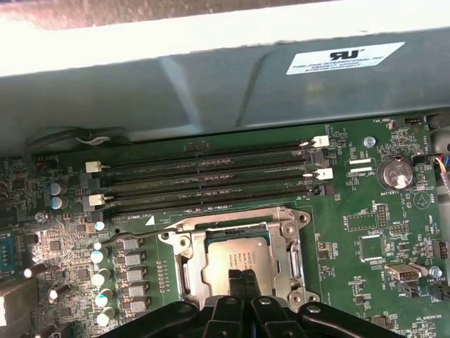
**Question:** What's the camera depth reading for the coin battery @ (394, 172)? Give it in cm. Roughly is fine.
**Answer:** Depth: 19 cm.

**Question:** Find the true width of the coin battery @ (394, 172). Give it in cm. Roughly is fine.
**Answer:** Maybe 2 cm.

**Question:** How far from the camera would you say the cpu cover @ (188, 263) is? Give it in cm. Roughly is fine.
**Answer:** Looks like 18 cm.

